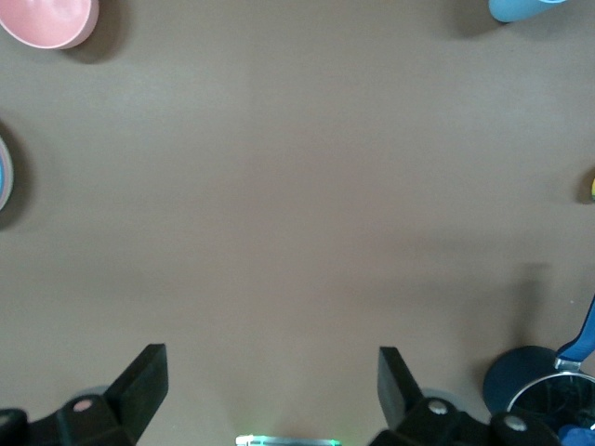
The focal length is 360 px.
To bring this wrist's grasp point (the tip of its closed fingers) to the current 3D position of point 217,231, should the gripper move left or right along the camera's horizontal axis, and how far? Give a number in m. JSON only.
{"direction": "left", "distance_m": 0.122}

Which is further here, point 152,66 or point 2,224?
point 2,224

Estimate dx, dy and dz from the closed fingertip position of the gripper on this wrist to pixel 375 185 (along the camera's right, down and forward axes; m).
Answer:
(0.127, -0.120, 0.393)

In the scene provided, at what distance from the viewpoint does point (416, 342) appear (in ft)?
2.007

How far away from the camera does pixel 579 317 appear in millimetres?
594

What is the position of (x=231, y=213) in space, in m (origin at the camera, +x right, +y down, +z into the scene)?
(-0.109, -0.018, 0.572)

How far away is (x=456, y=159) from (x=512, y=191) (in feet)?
0.342

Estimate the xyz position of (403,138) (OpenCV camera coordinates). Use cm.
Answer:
(15.5, -12.9, 54.1)

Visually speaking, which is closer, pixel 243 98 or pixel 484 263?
pixel 243 98

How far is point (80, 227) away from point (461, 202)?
2.015 ft

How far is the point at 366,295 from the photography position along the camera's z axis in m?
0.595

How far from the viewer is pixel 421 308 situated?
59.8 centimetres

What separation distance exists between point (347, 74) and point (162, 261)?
41.4 cm

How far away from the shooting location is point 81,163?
1.851 feet

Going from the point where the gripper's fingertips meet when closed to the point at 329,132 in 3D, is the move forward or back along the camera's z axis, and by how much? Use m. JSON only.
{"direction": "forward", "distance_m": 0.378}

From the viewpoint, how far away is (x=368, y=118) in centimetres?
53.6

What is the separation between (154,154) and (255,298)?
0.281 meters

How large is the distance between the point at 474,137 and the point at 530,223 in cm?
16.7

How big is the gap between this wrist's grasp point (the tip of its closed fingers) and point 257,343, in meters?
0.483

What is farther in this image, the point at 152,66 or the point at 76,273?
the point at 76,273

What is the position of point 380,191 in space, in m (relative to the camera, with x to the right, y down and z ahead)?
(0.125, -0.051, 0.558)

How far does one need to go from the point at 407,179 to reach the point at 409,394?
18.71 inches

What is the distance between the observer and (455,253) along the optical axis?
576 mm

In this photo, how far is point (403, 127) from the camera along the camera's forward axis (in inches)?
21.16

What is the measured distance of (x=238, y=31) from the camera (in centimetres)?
51.6
